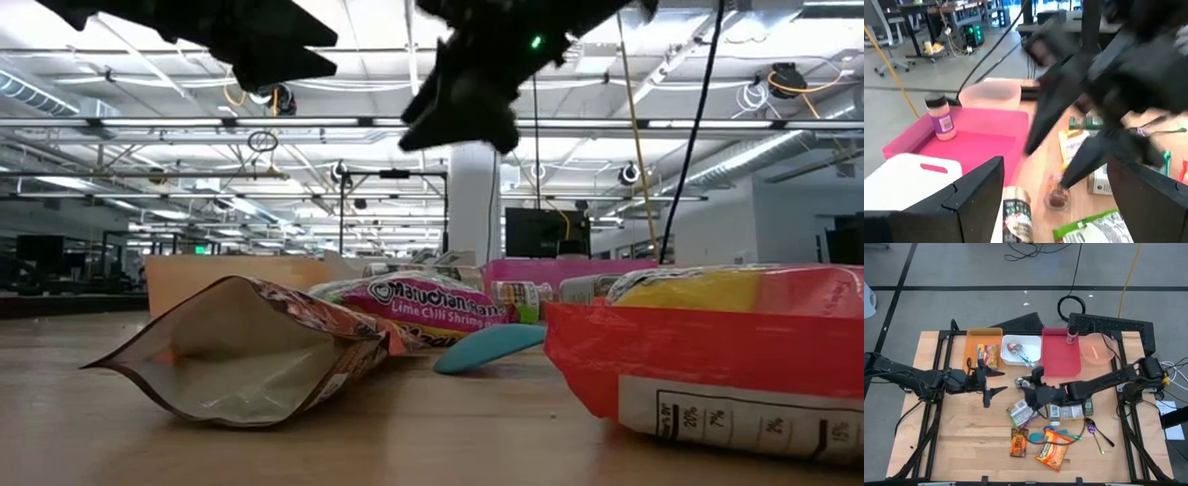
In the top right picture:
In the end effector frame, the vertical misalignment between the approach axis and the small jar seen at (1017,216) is 15.9 centimetres down.
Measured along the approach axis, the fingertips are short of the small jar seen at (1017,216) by 13.3 centimetres.
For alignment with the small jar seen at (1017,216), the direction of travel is left.
